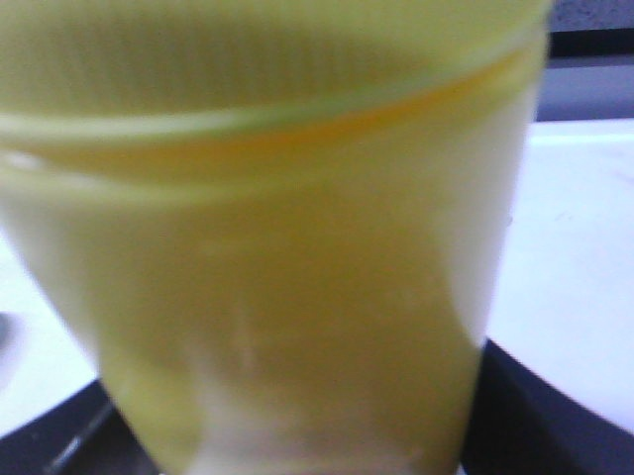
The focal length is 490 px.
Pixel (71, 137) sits 13 cm from the camera.
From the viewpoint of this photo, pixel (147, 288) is 8 cm away.
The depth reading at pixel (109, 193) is 12 cm.
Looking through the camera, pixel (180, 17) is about 13 cm away.
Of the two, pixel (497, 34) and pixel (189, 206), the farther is pixel (497, 34).
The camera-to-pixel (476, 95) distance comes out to 19 cm.
